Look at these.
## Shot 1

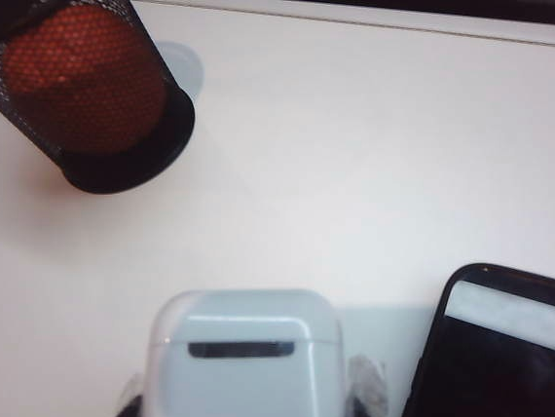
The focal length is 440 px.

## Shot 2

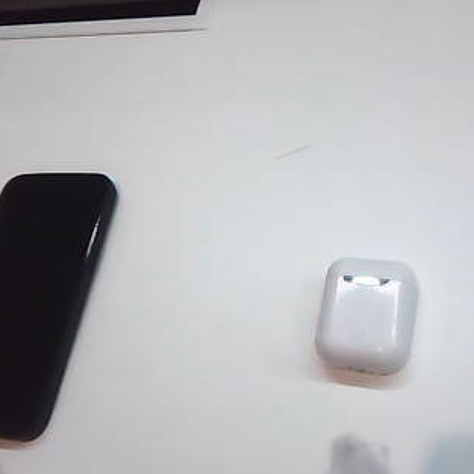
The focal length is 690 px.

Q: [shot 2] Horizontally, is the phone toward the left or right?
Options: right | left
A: left
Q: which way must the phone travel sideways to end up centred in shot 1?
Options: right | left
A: left
